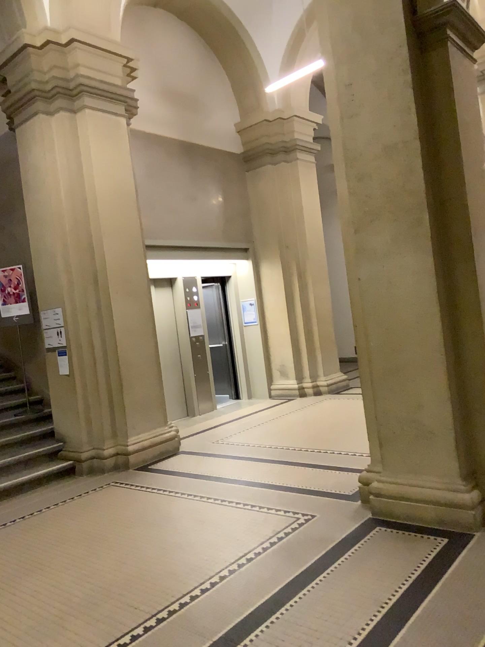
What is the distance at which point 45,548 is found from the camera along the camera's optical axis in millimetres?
3736

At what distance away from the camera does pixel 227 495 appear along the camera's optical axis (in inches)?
172

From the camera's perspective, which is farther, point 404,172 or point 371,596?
point 404,172

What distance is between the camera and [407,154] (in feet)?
11.2

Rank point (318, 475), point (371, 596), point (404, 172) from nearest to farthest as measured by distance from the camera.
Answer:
1. point (371, 596)
2. point (404, 172)
3. point (318, 475)

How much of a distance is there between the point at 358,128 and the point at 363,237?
72 centimetres

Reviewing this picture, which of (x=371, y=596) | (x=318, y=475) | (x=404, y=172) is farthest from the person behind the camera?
(x=318, y=475)

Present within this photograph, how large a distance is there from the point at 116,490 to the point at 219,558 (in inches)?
74.7

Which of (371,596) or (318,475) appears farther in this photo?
(318,475)

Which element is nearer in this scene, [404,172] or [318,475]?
[404,172]

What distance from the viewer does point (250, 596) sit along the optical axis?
278 centimetres

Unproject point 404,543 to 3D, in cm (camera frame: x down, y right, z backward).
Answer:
(135, 97, -319)

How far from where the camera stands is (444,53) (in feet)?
11.5

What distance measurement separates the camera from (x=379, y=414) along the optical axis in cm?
373

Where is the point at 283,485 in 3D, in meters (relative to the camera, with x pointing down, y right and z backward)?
(1.39, 0.34, -4.43)

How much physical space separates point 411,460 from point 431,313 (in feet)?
3.22

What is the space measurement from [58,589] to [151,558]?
0.56 meters

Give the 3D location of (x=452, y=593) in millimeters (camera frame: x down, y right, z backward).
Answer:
(1338, 1017, -2588)

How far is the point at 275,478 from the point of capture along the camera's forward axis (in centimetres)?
464

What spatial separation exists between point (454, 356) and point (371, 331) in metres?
0.56

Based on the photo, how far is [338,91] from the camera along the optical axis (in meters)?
3.70

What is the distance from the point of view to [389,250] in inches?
139

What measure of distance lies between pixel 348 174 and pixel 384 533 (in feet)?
7.73
